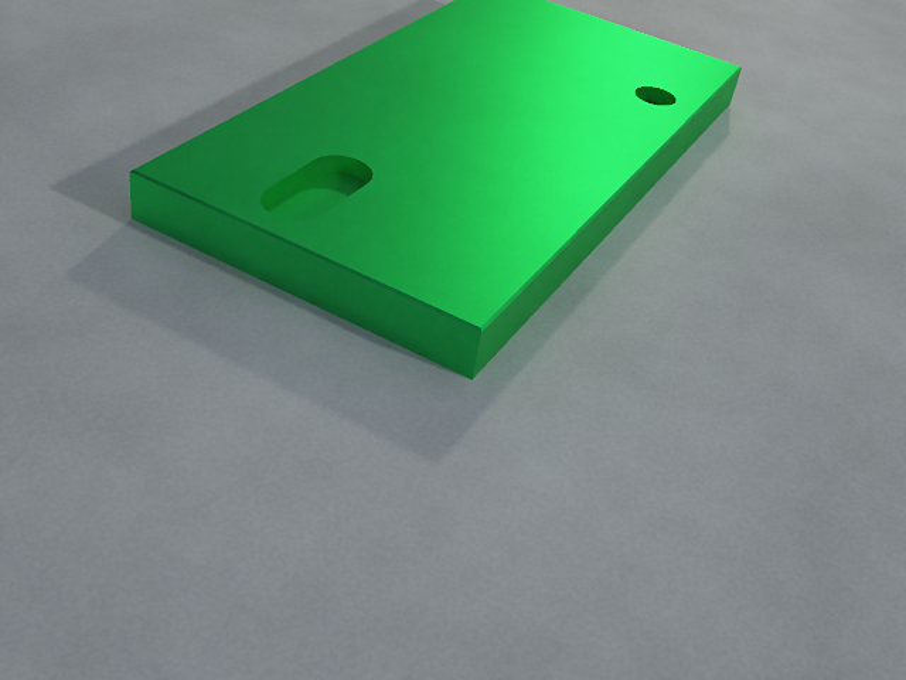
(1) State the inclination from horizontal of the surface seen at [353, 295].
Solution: 90 degrees.
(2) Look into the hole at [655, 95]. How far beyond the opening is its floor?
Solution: 0.4cm.
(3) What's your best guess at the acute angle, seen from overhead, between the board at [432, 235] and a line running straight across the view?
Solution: 61 degrees.
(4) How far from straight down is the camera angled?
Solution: 53 degrees.
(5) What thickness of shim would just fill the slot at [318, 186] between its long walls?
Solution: 1.3cm.
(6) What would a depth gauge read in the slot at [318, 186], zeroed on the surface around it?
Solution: 0.4cm.
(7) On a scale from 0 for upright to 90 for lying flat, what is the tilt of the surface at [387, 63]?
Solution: 90 degrees.
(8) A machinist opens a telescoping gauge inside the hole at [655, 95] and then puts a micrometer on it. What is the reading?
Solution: 1.0cm.
